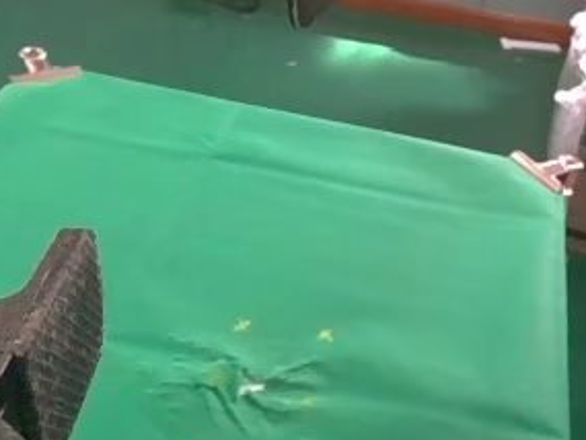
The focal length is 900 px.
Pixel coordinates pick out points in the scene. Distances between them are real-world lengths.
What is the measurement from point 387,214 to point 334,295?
4.83 inches

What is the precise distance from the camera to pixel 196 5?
300.3 centimetres

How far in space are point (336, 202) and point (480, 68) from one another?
2050mm

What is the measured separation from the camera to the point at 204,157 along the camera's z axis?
87.1 centimetres

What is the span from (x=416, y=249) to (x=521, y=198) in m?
0.14

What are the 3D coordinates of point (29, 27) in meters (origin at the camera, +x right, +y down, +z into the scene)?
(-0.808, -0.595, 2.794)

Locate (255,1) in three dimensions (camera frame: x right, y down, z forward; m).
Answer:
(-0.122, -0.753, 3.075)

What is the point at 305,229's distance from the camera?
78.5 centimetres

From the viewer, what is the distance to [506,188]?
849 millimetres

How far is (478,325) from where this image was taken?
69.3 centimetres

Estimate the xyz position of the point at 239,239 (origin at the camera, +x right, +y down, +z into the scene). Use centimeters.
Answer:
(-4.4, 1.7, 76.9)

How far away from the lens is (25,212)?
0.78 m

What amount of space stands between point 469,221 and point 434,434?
0.26m

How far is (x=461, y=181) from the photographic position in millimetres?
854

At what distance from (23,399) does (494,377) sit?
0.56 m

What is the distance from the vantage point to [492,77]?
8.841 feet

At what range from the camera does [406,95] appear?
2567 mm

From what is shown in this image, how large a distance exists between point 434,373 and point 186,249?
234 millimetres
